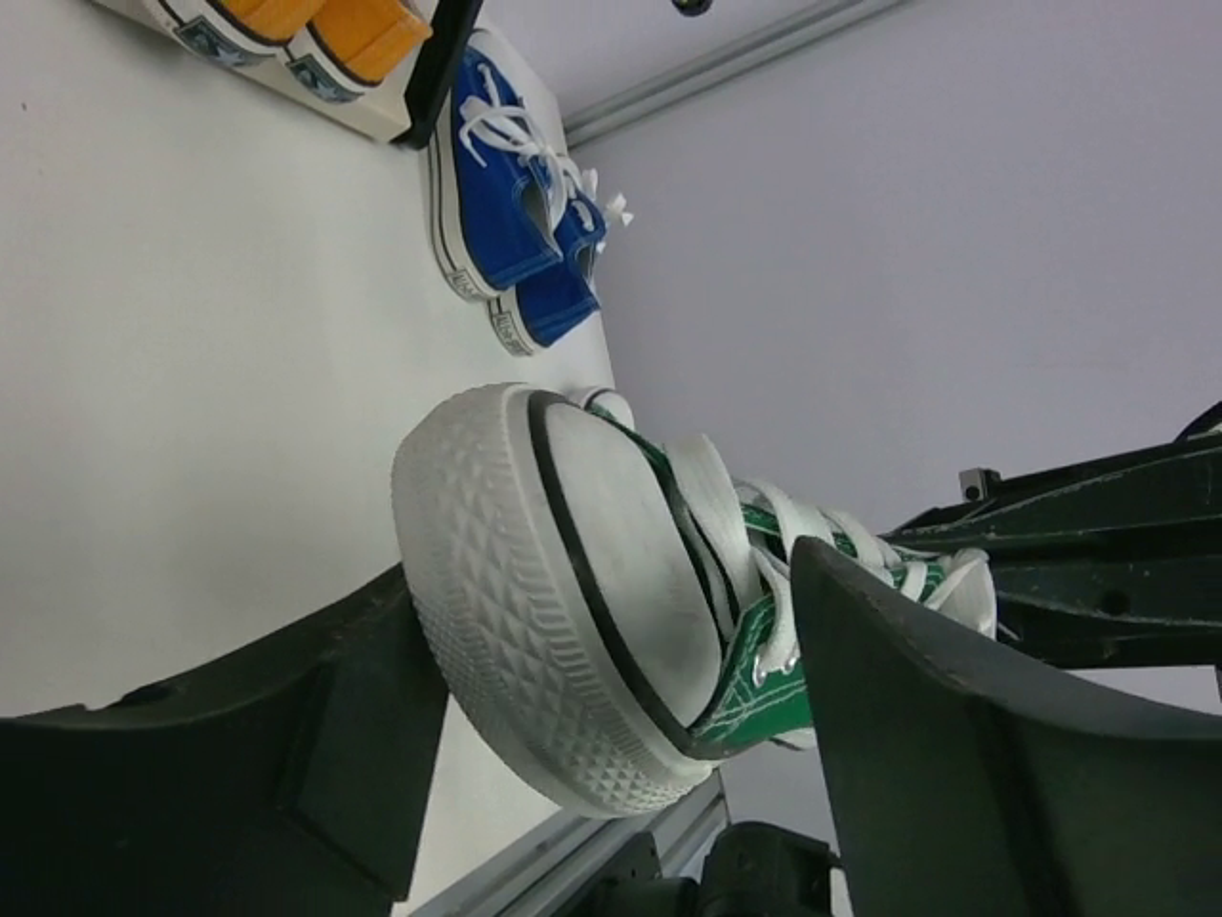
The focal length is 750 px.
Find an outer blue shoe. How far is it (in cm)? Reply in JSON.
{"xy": [489, 182], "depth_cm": 51.9}
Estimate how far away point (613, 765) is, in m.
0.115
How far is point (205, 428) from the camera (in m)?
0.307
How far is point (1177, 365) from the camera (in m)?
0.658
